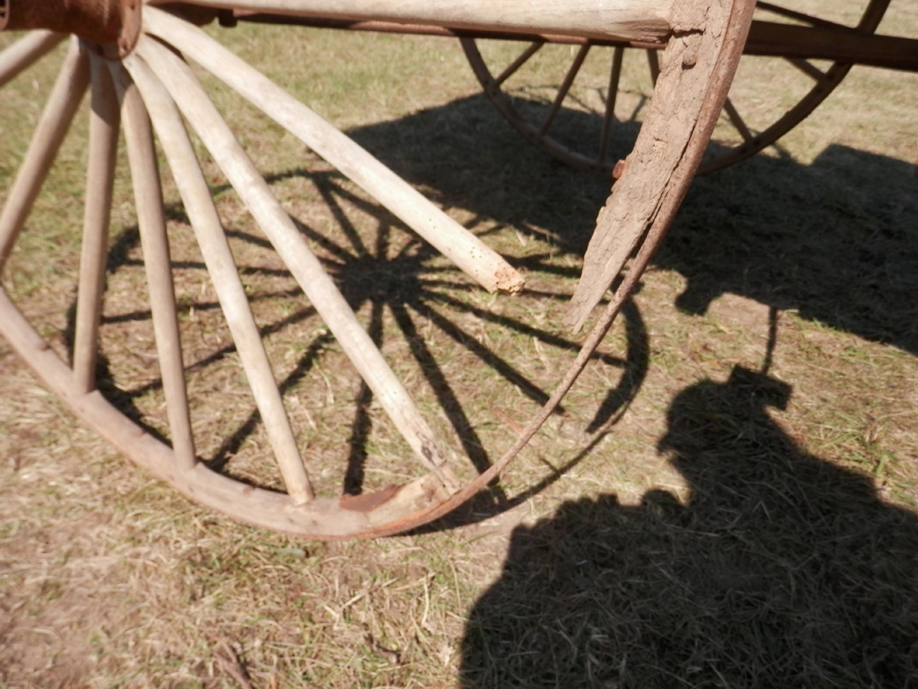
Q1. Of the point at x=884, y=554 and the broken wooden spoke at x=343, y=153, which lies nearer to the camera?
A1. the broken wooden spoke at x=343, y=153

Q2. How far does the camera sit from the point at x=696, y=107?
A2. around 57.6 cm

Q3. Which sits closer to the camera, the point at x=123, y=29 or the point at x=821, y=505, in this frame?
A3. the point at x=123, y=29

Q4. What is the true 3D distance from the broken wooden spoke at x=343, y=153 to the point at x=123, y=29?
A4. around 32.7 cm

